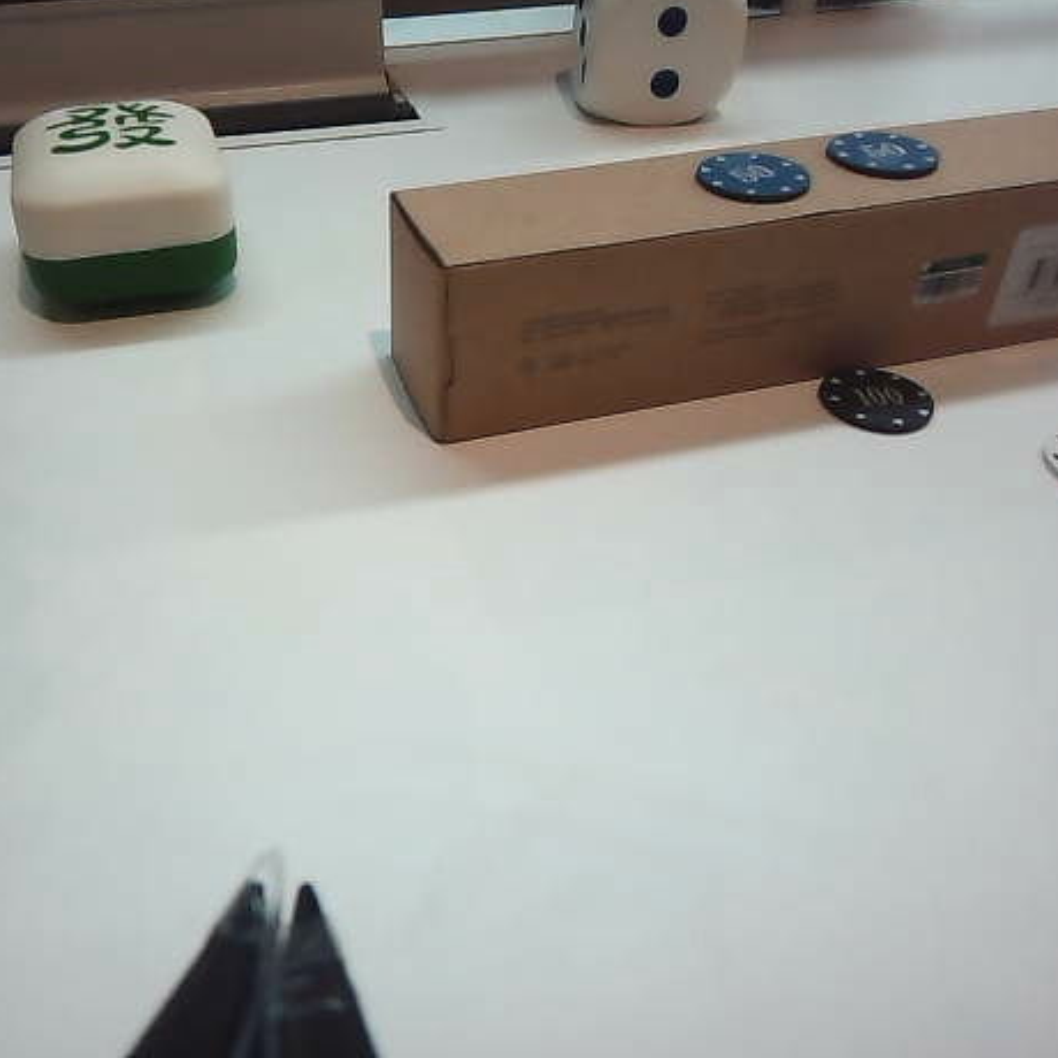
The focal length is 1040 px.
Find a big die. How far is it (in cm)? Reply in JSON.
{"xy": [661, 31], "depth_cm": 56.2}
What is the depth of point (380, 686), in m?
0.282
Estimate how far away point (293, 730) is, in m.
0.271
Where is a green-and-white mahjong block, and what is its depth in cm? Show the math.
Location: (127, 205)
Endpoints: (13, 222), (230, 192)
Apparent size = √((230 - 13)² + (222 - 192)²) = 219 px
Real size ≈ 8.5 cm
Distance = focal length × real size / apparent size = 1040 × 8.5 / 219 = 40.4 cm
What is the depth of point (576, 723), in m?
0.272
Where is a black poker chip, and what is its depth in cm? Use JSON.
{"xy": [877, 399], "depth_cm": 37.9}
